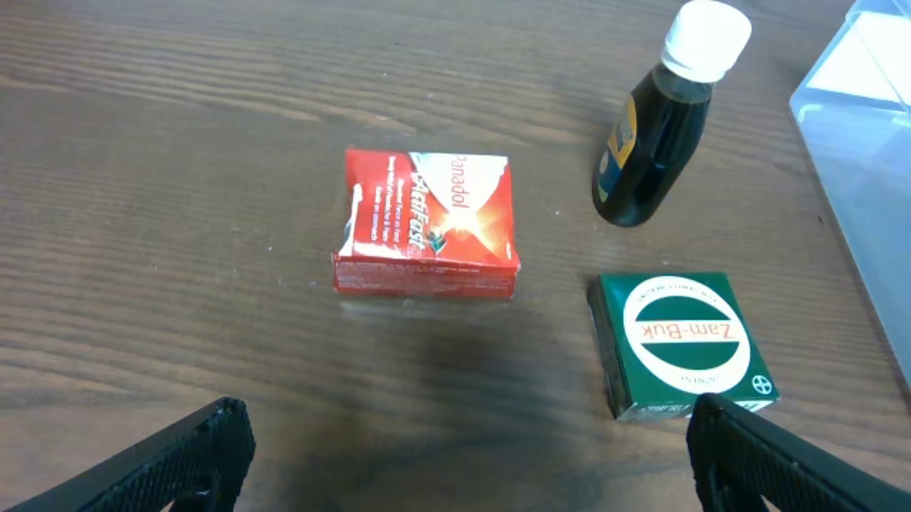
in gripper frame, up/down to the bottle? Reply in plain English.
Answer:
You need 25 millimeters up.
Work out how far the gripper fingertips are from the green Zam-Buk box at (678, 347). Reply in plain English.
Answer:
140 millimeters away.
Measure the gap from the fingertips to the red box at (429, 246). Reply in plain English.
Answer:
My estimate: 121 millimeters.
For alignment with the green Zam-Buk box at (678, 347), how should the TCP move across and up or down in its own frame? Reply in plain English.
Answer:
The gripper should go 95 millimeters right and 50 millimeters down.
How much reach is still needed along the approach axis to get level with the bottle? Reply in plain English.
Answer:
Roughly 153 millimeters ahead of the tips.
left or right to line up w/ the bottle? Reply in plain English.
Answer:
Right for the bottle.
